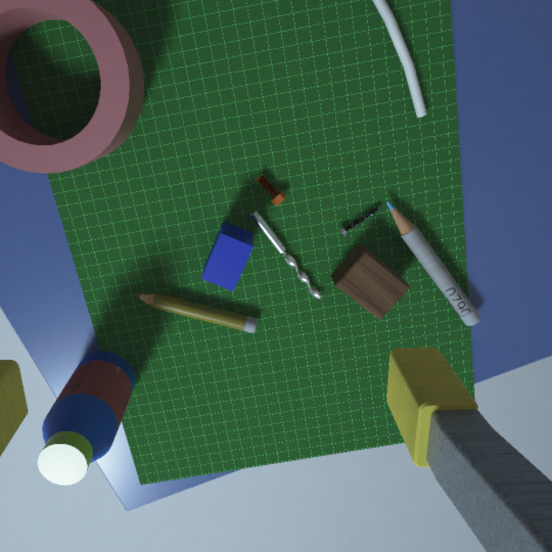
- Give the depth of the bottle relative to the camera. Give it in centimetres. Answer in JSON.
- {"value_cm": 34.3}
- is the bottle left of the jaws
Answer in JSON.
- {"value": true}
- What distance separates the marker near (199, 312) from the camera? Give it in centimetres. Answer in JSON.
- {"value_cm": 39.6}
- Give me the fingertip distance to the block near (227, 256). Give it in centimetres. Answer in JSON.
- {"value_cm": 24.0}
- Left or right of the gripper: the marker near (199, 312)? Answer in JSON.
- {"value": "left"}
- Is the gripper lined up with the bolt near (271, 190) to within 1.4 cm? Answer in JSON.
- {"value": false}
- How far ahead of the fingertips, in the direction they point, is the bolt near (359, 220)? Give it in centimetres. Answer in JSON.
- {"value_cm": 26.8}
